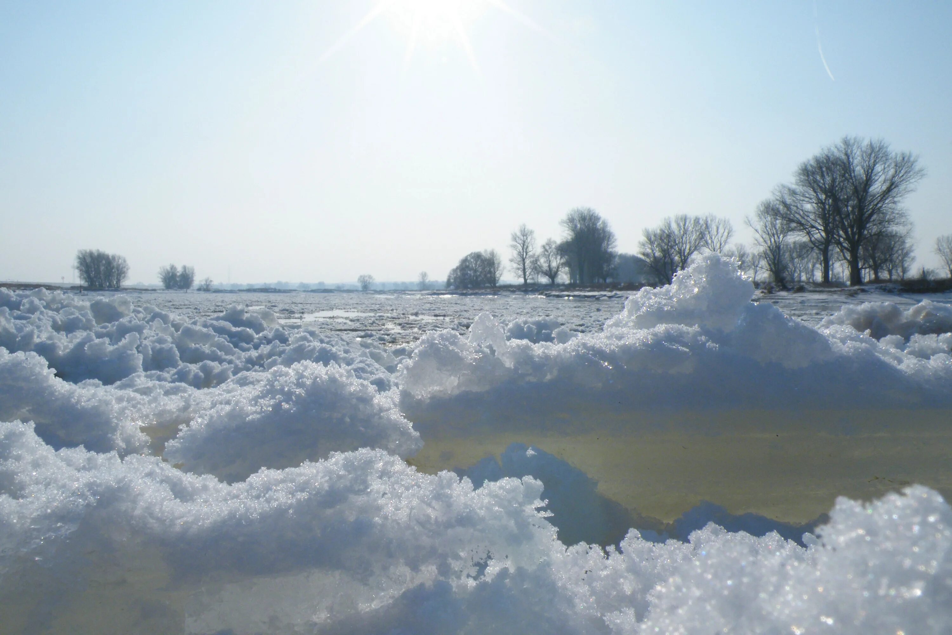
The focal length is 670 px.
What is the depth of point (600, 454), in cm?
84.7
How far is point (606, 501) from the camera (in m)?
0.798
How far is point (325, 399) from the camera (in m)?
0.882
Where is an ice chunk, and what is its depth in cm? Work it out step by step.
Location: (288, 421)
Edge pixels: (167, 444), (397, 409)
Apparent span = √((397 - 167)² + (444 - 409)²) = 233 px
Physical span ≈ 30.0 cm
Depth = focal length × physical span / apparent span = 670 × 30.0 / 233 = 86.3 cm
